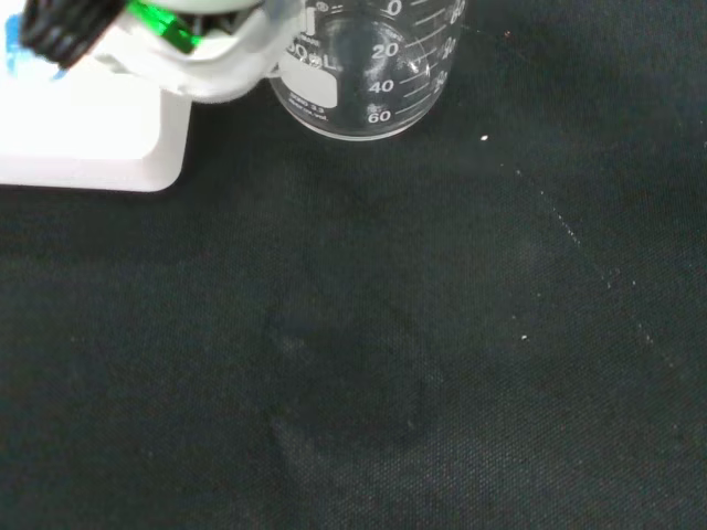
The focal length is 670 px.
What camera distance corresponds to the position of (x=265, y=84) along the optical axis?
0.182 metres

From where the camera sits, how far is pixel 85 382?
0.152 m

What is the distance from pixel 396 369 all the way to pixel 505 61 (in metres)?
0.094

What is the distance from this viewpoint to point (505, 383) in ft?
0.513

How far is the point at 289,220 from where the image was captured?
16.9 cm

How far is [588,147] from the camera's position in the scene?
0.180 meters

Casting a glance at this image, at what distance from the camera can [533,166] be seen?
0.178 meters

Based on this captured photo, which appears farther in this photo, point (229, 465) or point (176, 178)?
point (176, 178)

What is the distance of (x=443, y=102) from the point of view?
18.4 cm

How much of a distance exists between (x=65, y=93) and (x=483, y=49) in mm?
110

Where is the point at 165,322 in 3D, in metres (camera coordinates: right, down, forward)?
(-0.045, 0.013, 0.158)

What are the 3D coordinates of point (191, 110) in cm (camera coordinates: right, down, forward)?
(-4.3, -4.1, 17.8)

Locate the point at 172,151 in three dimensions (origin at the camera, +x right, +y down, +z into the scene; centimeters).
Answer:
(-4.4, -2.7, 16.1)

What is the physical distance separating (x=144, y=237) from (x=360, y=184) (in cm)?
5.5

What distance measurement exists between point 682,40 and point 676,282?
75mm

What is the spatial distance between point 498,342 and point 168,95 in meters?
0.096

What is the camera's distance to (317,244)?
16.7 centimetres

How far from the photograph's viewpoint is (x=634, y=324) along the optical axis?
16.3 centimetres

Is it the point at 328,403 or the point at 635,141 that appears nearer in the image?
the point at 328,403

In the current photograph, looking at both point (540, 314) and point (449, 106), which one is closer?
point (540, 314)

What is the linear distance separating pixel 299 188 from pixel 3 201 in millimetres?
72
